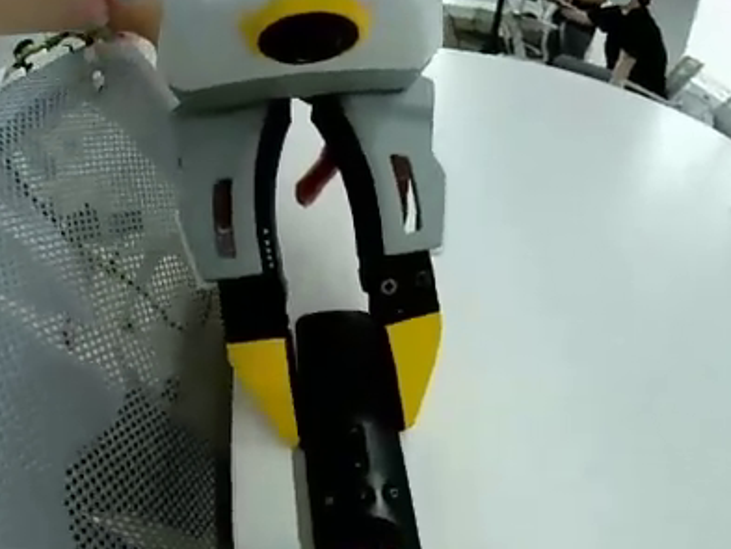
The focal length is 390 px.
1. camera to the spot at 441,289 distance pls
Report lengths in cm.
21.3 cm
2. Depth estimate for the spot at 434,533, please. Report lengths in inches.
4.9 in
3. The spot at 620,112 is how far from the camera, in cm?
51.5 cm
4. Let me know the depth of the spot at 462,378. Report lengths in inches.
6.9 in
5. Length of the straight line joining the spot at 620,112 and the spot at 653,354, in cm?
52.5 cm
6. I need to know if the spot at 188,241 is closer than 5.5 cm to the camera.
no
